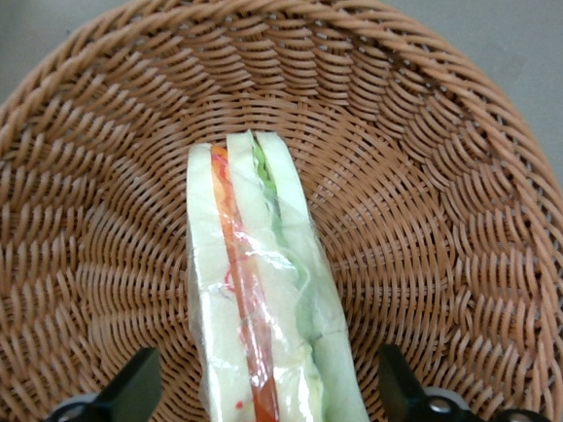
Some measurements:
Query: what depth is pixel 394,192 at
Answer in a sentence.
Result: The estimated depth of pixel 394,192 from the camera is 204 millimetres.
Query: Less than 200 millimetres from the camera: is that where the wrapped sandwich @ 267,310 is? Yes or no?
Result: Yes.
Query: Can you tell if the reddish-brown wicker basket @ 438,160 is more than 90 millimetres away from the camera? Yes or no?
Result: Yes.
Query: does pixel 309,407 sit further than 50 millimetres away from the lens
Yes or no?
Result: Yes.
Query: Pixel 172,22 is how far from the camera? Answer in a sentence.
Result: The estimated depth of pixel 172,22 from the camera is 169 millimetres.
